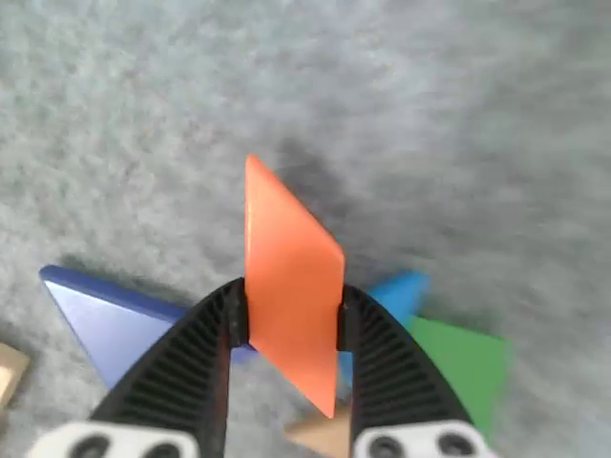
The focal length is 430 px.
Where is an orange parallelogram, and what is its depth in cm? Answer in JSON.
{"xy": [291, 305], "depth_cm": 10.9}
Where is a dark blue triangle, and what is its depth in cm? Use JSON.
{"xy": [105, 319], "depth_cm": 12.1}
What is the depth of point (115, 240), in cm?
12.5
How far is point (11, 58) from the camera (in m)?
0.11
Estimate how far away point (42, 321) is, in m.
0.13
